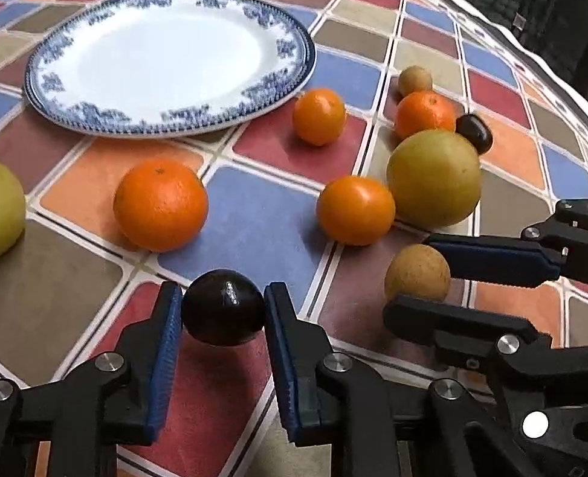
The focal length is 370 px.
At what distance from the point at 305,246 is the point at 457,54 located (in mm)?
296

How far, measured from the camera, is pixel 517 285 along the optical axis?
128 mm

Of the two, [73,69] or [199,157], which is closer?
[199,157]

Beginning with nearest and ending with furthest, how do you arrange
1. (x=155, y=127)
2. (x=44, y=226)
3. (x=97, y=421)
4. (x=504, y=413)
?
(x=97, y=421), (x=504, y=413), (x=44, y=226), (x=155, y=127)

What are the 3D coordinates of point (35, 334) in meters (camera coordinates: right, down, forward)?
(-0.105, 0.044, 0.124)

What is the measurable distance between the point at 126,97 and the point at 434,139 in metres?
0.181

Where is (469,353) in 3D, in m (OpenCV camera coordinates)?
(0.055, 0.036, 0.102)

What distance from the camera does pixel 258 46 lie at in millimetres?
257

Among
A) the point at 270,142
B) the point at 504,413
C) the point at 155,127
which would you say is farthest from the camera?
the point at 270,142

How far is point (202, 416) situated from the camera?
12.5cm

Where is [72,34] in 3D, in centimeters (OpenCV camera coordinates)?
(-17.6, -16.7, 23.0)

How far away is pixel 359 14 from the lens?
1.098 feet

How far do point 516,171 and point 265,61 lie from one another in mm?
202

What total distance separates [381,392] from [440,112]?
0.176 metres

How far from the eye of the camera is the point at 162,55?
235 millimetres

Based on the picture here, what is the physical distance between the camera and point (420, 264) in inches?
5.16

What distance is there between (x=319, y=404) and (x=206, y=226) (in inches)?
4.38

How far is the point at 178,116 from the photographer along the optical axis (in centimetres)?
19.0

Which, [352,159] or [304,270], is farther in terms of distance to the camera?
[352,159]

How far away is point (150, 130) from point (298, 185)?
83 mm

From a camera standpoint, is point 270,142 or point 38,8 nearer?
point 270,142

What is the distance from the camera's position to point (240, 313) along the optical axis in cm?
11.3

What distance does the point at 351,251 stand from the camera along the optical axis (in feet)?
0.575
